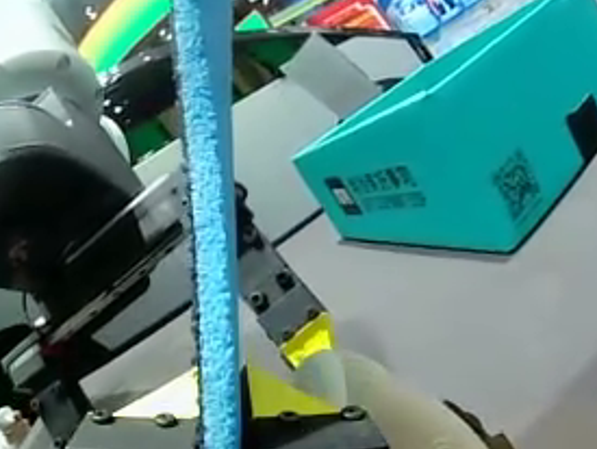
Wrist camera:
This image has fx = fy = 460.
Question: How far apart are the spot at pixel <454, 152> and the spot at pixel <582, 378> in real space, point to point? Roughly is fine. Tell me briefly.
Answer: It's about 194 mm.

Question: How far apart are the spot at pixel <68, 335> and the spot at pixel <472, 77> in real space, point to point? Roughly is fine. Tell me briefly.
Answer: It's about 315 mm.

Question: How far apart are the spot at pixel <224, 434> and the spot at pixel <380, 313> in real space, point to point? Roughly is fine. Tell me briefly.
Answer: It's about 333 mm.

Question: What's the distance from my viewpoint to the spot at pixel <324, 5>? Roughly is fine. Tell me briefly.
Answer: Roughly 6859 mm.

Question: Identify whichever of the spot at pixel <472, 77> and the spot at pixel <582, 378> lies farther from the camera. Tell me briefly.
Answer: The spot at pixel <472, 77> is deeper.

Question: Is it the spot at pixel <68, 335> or the spot at pixel <454, 152> that's farther from the camera? Tell me briefly.
Answer: That's the spot at pixel <454, 152>.

